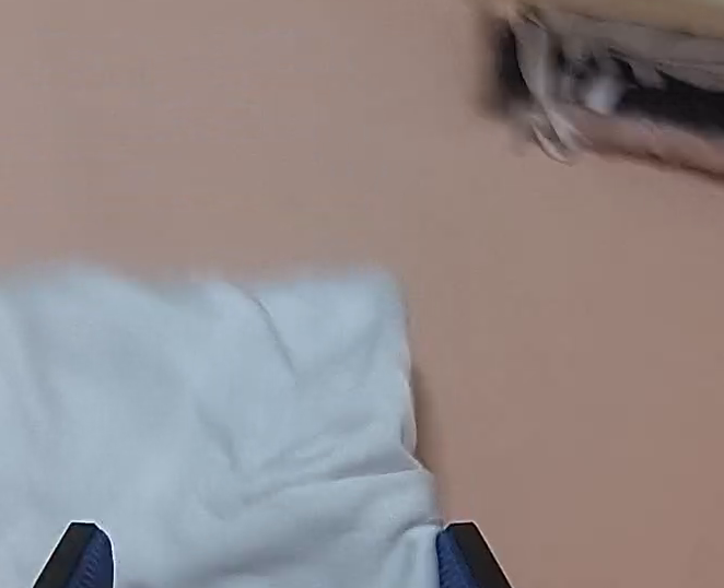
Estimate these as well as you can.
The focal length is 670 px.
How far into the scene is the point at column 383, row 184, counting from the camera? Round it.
The depth is 8 in.
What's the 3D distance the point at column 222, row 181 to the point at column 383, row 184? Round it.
approx 2 in
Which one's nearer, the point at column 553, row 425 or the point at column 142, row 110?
The point at column 553, row 425 is closest.
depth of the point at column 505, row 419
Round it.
That's 6 in.
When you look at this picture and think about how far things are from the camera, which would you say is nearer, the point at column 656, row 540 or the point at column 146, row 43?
The point at column 656, row 540 is in front.
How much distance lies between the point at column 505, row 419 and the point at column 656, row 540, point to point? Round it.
It comes to 2 in.
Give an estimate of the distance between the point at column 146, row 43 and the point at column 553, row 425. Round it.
8 in
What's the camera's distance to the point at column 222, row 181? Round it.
8 in from the camera.
